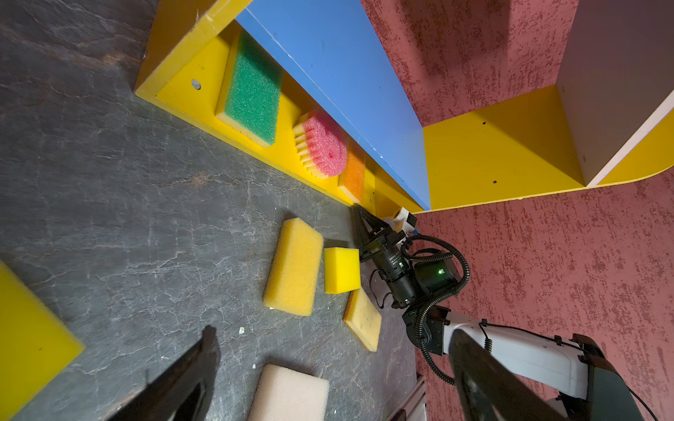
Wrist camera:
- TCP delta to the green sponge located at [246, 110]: left: 0.097 m, up: 0.060 m, forward: 0.233 m
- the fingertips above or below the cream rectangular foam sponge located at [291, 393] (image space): above
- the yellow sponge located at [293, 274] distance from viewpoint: 0.310 m
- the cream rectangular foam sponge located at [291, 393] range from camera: 0.279 m
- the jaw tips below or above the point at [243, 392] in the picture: above
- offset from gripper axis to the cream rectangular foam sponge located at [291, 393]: left: 0.048 m, down: 0.219 m
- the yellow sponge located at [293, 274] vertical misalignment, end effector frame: down: 0.122 m
